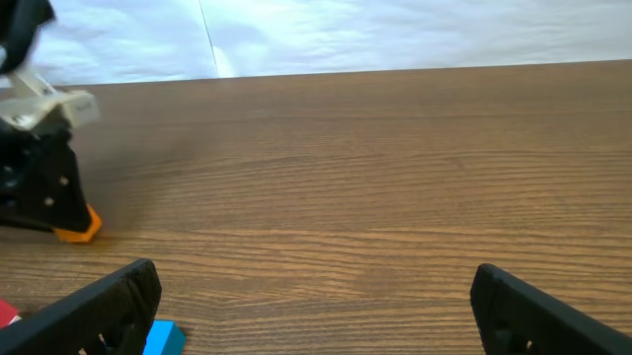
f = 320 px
Query: Is point <83, 81> located more distant from the camera compared to point <215, 154>? Yes or no?
Result: Yes.
Query: Is point <325, 311> located more distant from the camera compared to point <560, 194>? Yes or no?
Result: No.
Query: Is point <587, 282> located more distant from the camera compared to point <426, 100>? Yes or no?
Result: No.
